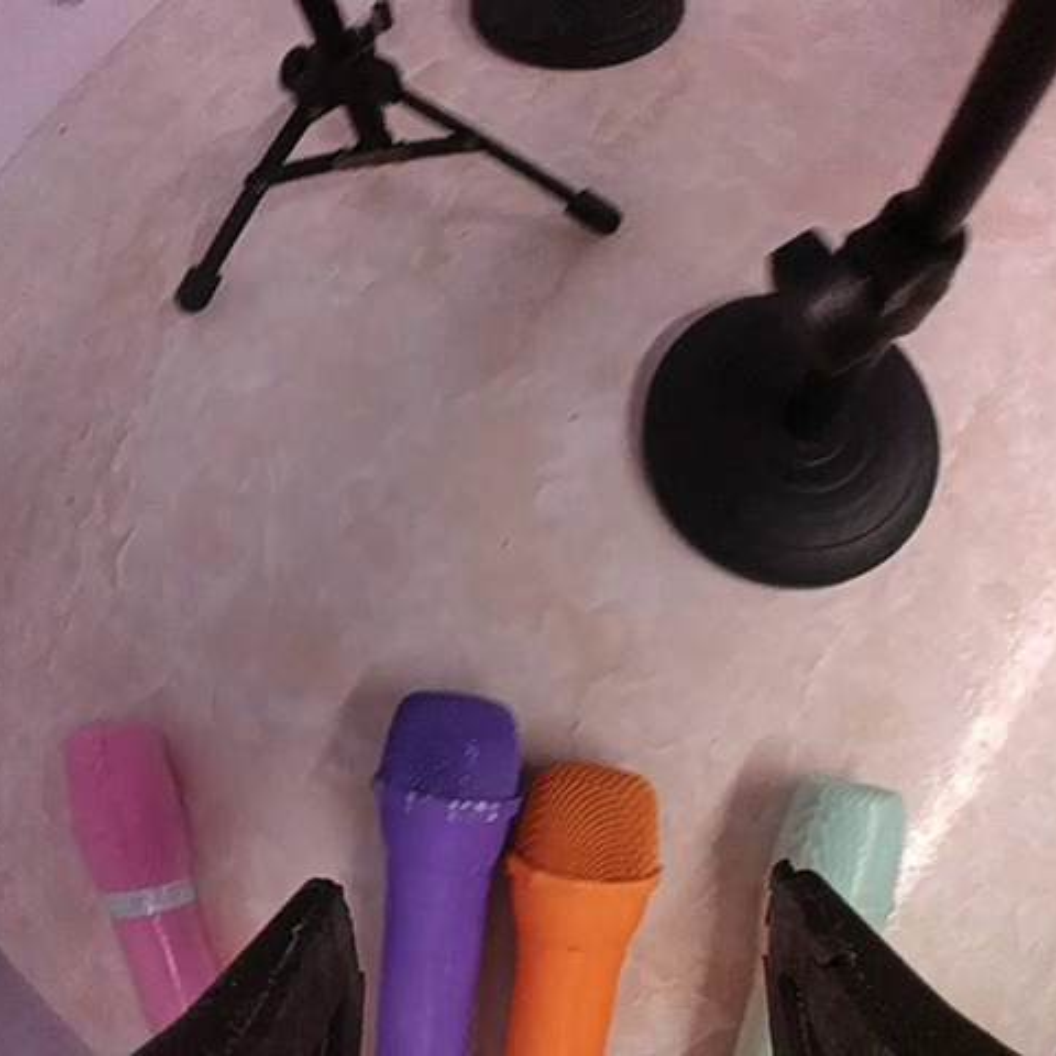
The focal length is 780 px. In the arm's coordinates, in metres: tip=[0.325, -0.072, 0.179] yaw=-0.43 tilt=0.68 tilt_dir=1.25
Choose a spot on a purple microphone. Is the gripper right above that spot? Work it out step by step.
Purple microphone: pixel (449, 771)
Where the gripper would land: (600, 794)
Error right in the picture ≈ -0.044 m
Error up in the picture ≈ 0.008 m
Picture right, in the arm's axes = (cos(yaw), sin(yaw)) = (cos(-0.43), sin(-0.43)) = (0.909, -0.417)
Picture up, in the arm's axes = (-sin(yaw), cos(yaw)) = (0.417, 0.909)
Move = error right × picture right + error up × picture up = -0.044 × (0.909, -0.417) + 0.008 × (0.417, 0.909) = (-0.037, 0.026) m
Goal = tip + move = (0.325, -0.072) + (-0.037, 0.026) = (0.288, -0.046) m
Distance to move = √((-0.037)² + 0.026²) = 0.045 m
Lined up (within 0.02 m)? 0.045 ≥ 0.02, so no
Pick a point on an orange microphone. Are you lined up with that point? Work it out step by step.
Orange microphone: pixel (581, 867)
Where the gripper would land: (600, 794)
Error right in the picture ≈ -0.006 m
Error up in the picture ≈ -0.021 m
Picture right, in the arm's axes = (cos(yaw), sin(yaw)) = (cos(-0.43), sin(-0.43)) = (0.909, -0.417)
Picture up, in the arm's axes = (-sin(yaw), cos(yaw)) = (0.417, 0.909)
Move = error right × picture right + error up × picture up = -0.006 × (0.909, -0.417) + (-0.021) × (0.417, 0.909) = (-0.014, -0.017) m
Goal = tip + move = (0.325, -0.072) + (-0.014, -0.017) = (0.311, -0.089) m
Distance to move = √((-0.014)² + (-0.017)²) = 0.022 m
Lined up (within 0.02 m)? 0.022 ≥ 0.02, so no
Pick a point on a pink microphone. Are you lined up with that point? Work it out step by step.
Pink microphone: pixel (126, 808)
Where the gripper would land: (600, 794)
Error right in the picture ≈ -0.167 m
Error up in the picture ≈ -0.013 m
Picture right, in the arm's axes = (cos(yaw), sin(yaw)) = (cos(-0.43), sin(-0.43)) = (0.909, -0.417)
Picture up, in the arm's axes = (-sin(yaw), cos(yaw)) = (0.417, 0.909)
Move = error right × picture right + error up × picture up = -0.167 × (0.909, -0.417) + (-0.013) × (0.417, 0.909) = (-0.157, 0.058) m
Goal = tip + move = (0.325, -0.072) + (-0.157, 0.058) = (0.168, -0.014) m
Distance to move = √((-0.157)² + 0.058²) = 0.167 m
Lined up (within 0.02 m)? 0.167 ≥ 0.02, so no
